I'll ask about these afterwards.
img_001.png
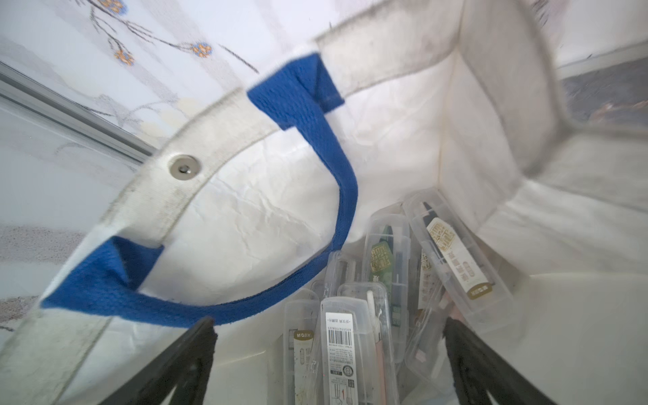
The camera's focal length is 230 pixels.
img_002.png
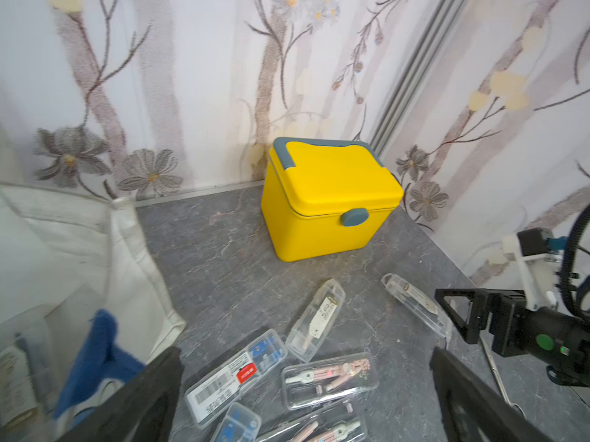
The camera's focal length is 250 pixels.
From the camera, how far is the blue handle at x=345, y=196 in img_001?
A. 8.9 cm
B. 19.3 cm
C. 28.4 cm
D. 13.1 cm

B

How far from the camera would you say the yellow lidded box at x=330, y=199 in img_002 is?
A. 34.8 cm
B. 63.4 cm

A

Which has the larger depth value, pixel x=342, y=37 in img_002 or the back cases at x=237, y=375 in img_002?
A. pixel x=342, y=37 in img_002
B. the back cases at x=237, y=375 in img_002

A

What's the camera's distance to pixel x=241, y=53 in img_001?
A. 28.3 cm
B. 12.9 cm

A

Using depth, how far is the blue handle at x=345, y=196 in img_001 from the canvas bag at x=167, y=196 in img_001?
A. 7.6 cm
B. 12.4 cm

B

